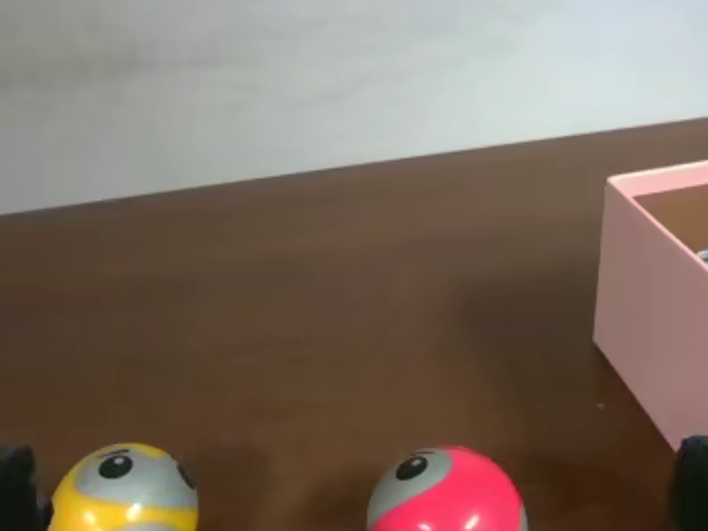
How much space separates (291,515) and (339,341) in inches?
4.91

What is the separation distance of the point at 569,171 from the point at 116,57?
1.321 feet

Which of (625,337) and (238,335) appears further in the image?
(238,335)

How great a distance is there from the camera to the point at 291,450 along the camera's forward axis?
334mm

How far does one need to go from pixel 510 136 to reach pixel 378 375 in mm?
343

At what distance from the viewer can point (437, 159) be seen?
2.031 feet

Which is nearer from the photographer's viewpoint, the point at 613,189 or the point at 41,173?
the point at 613,189

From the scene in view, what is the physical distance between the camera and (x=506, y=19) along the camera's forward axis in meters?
0.571

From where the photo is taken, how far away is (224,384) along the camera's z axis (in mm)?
382

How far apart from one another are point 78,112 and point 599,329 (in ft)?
1.556

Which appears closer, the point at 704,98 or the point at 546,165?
the point at 546,165

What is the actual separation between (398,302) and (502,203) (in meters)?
0.152

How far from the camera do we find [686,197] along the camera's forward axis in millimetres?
327

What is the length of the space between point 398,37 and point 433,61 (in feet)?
0.126

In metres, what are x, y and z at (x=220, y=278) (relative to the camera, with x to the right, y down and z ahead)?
(-0.097, 0.009, 0.482)

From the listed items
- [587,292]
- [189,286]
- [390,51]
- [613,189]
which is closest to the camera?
[613,189]

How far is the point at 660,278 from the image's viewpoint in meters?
0.293

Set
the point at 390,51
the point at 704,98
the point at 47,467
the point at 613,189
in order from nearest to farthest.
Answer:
the point at 613,189 → the point at 47,467 → the point at 390,51 → the point at 704,98

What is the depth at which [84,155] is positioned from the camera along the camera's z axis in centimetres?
60.5

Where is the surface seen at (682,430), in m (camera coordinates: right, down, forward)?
(0.148, 0.074, 0.295)

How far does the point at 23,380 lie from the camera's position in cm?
40.9

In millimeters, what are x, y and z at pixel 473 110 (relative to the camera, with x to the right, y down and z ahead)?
(112, -146, 611)

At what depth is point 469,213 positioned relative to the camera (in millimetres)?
521
